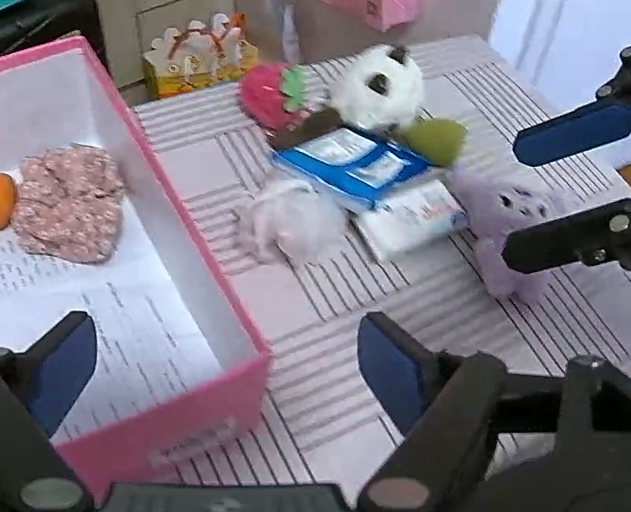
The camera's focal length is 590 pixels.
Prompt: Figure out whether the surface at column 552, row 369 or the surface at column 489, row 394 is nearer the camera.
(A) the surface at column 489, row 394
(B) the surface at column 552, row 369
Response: (A) the surface at column 489, row 394

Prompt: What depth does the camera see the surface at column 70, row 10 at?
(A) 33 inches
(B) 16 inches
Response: (A) 33 inches

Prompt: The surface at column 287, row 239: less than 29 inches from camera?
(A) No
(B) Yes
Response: (B) Yes

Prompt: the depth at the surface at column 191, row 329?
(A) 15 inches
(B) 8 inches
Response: (A) 15 inches

